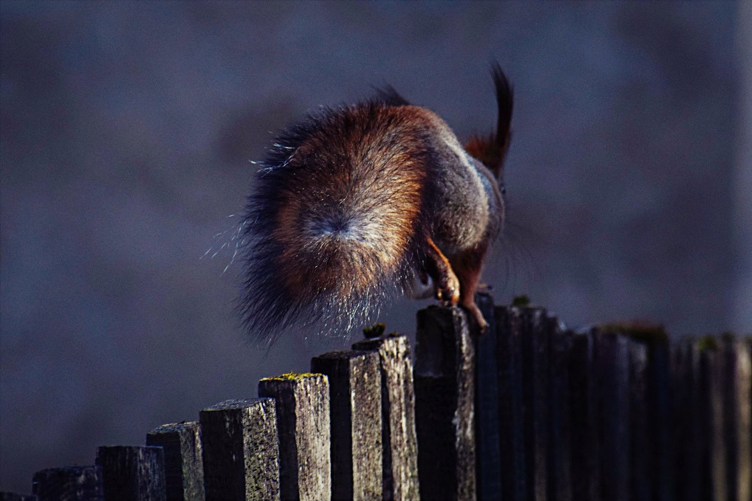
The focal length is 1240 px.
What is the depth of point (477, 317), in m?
1.02
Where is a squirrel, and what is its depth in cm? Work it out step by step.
Location: (371, 214)
Opposite edges: (243, 284), (509, 137)
Apparent size = √((509 - 243)² + (284 - 137)²) = 304 px
True size ≈ 21.1 cm
Depth = focal length · true size / apparent size = 1240 · 21.1 / 304 = 86.1 cm
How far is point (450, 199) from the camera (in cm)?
93.5
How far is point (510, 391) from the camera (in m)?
1.10
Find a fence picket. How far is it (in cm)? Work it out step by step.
Location: (354, 423)
Opposite edges: (348, 351), (358, 500)
Apparent size = √((358 - 348)² + (500 - 351)²) = 149 px
True size ≈ 10.4 cm
Depth = focal length · true size / apparent size = 1240 · 10.4 / 149 = 86.6 cm
